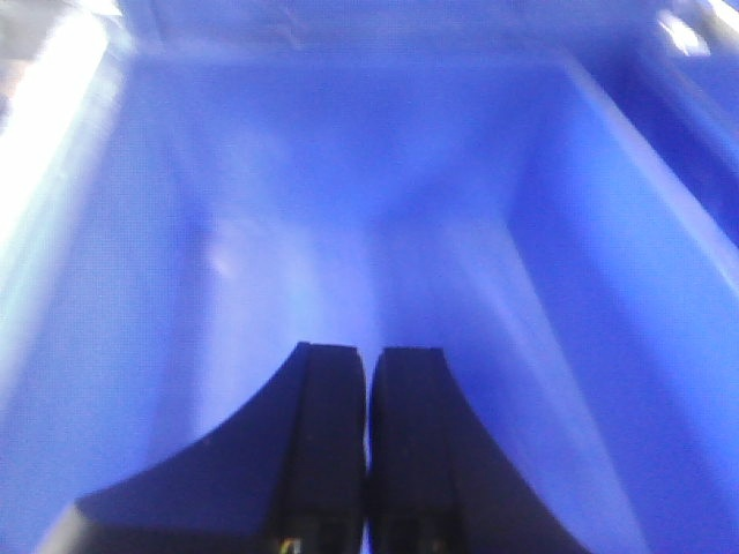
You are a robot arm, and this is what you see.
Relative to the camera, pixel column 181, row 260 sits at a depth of 50.0 centimeters.
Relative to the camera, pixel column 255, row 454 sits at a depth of 7.7 centimeters.
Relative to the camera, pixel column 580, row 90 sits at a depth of 41.8 centimeters.
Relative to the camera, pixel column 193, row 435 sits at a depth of 38.9 centimeters.
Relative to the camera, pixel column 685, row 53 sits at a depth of 48.6 centimeters.
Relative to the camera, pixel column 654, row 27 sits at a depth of 47.3 centimeters.
